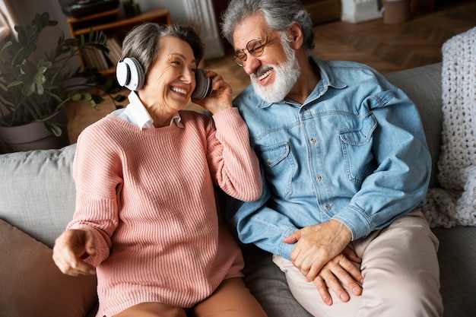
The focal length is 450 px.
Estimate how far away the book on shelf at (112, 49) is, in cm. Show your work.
Edges: (113, 36), (114, 66)
Actual size ≈ 29.6 cm
Size in pixels = sqrt((114 - 113)^2 + (66 - 36)^2) = 30 px
Depth = focal length * actual size / size in pixels = 450 * 29.6 / 30 = 444.0 cm
